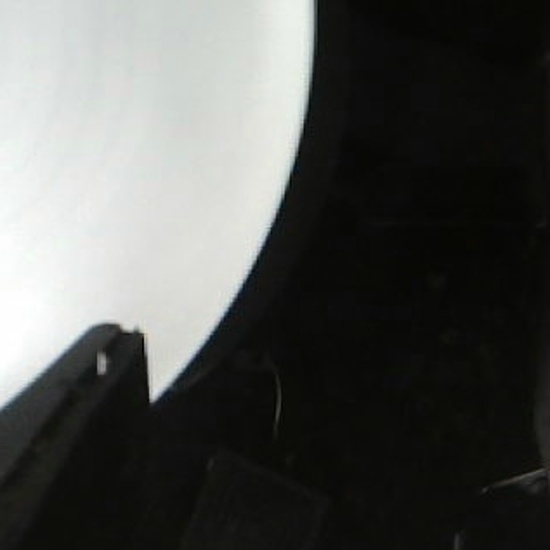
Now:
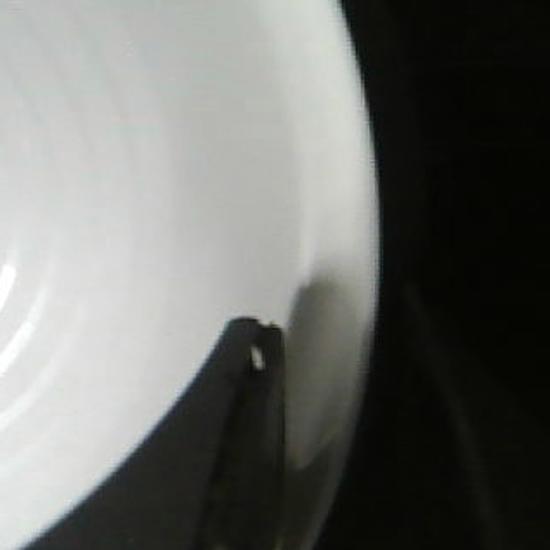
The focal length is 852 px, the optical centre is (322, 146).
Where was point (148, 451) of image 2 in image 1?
on the gripper
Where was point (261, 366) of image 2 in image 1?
on the gripper
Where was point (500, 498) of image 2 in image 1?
on the gripper
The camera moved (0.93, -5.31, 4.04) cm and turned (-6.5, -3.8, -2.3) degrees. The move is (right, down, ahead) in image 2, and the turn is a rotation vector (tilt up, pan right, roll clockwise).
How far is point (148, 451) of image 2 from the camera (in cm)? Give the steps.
Same point in image 1: it moves with the camera, so can't triangulate
Estimated depth ~ 8.1 cm
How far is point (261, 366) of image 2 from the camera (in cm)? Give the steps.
Same point in image 1: it moves with the camera, so can't triangulate
Estimated depth ~ 9.7 cm
